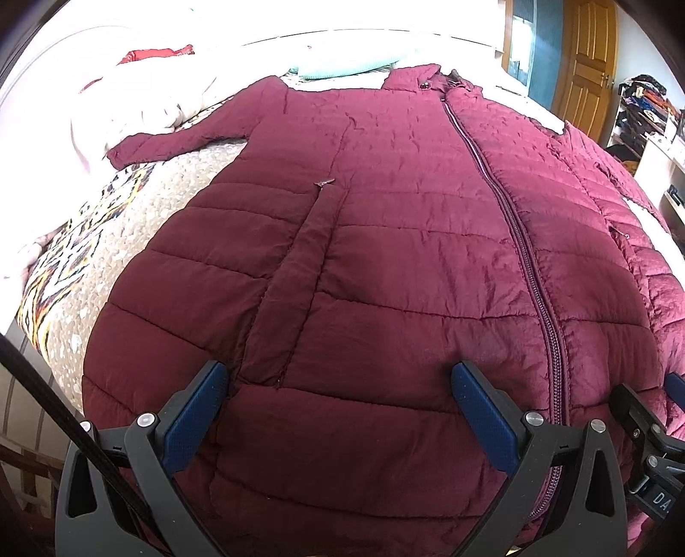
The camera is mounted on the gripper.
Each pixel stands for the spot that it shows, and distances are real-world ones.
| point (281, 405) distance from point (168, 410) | 4.6 cm |
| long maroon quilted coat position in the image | (385, 239) |
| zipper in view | yes |
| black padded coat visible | no |
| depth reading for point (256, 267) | 13.8 cm |
